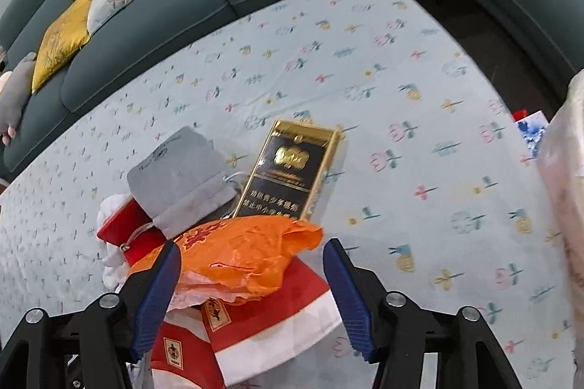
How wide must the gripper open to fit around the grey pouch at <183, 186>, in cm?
~7.8 cm
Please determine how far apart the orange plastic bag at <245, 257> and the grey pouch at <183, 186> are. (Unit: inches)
~4.4 in
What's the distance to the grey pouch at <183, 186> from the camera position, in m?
~0.216 m
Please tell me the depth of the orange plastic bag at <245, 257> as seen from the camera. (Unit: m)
~0.122 m
